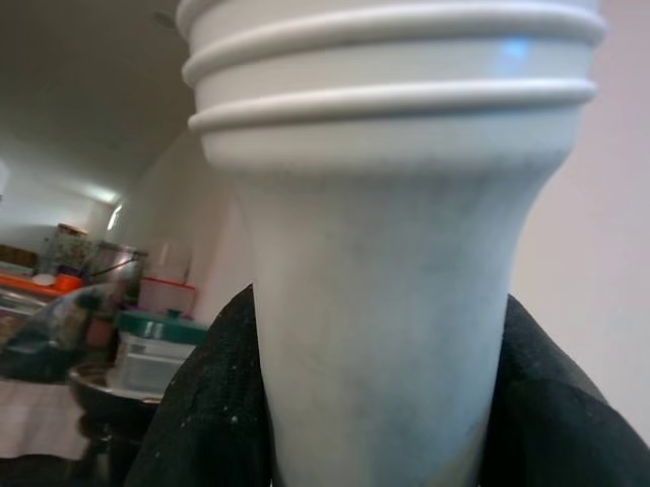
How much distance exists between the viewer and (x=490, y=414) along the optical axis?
0.061 metres

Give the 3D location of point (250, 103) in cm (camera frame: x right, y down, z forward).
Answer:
(-1.2, -2.1, 6.1)

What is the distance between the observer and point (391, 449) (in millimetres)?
56

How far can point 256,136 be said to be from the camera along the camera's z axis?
0.204 feet

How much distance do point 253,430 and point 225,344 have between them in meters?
0.014

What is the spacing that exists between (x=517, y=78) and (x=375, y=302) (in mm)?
36

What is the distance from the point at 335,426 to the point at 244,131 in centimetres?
4.6

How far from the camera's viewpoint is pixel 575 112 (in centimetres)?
6.1

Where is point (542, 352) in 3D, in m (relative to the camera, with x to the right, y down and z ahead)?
(0.033, 0.016, 0.061)

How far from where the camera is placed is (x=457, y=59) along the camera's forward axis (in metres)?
0.053

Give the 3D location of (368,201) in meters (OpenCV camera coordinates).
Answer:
(0.006, -0.006, 0.060)

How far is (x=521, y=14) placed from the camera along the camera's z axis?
0.052 m

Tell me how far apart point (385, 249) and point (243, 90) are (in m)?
0.032

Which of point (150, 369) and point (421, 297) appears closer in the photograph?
point (421, 297)

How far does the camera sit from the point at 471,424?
58 mm

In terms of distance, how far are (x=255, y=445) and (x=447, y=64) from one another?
0.059 m

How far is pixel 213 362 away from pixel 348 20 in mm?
52

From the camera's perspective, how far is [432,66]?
0.053 m

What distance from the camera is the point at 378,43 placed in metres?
0.053

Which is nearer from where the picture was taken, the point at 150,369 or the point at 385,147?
the point at 385,147
